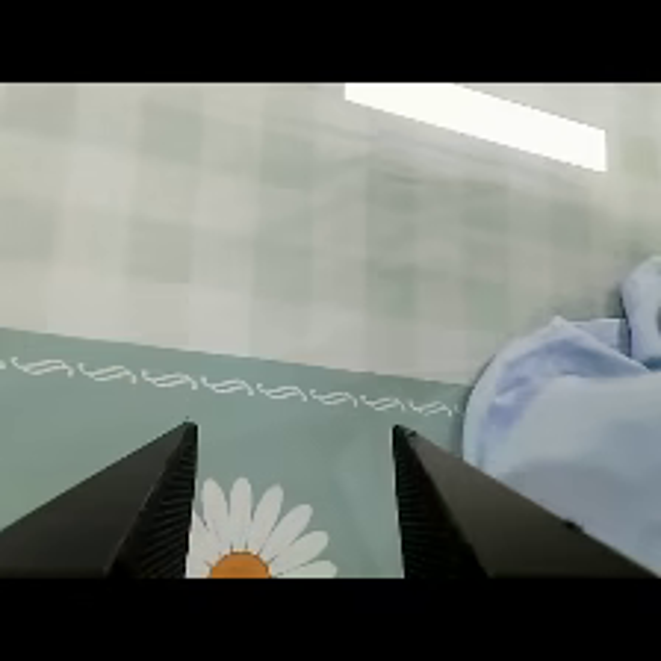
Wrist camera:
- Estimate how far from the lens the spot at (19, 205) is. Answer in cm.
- 40.0 cm.
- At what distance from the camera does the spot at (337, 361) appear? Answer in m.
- 0.449 m.
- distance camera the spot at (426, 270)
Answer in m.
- 0.490 m.
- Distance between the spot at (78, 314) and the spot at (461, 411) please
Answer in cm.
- 25.1 cm.
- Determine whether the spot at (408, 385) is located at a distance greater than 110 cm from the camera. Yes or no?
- No.
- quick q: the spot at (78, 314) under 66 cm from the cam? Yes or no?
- Yes.
